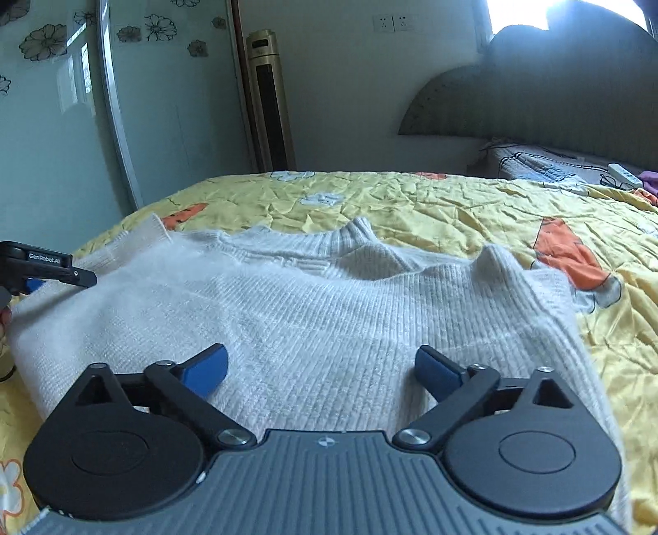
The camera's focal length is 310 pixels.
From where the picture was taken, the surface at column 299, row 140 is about 1380 mm away.
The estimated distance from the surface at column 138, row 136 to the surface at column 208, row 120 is 392 mm.
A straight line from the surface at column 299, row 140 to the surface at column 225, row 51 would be 608 mm long.
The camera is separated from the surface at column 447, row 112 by 1097 mm.
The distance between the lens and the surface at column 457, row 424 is 63 mm.
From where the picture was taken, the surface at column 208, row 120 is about 1137 mm away.
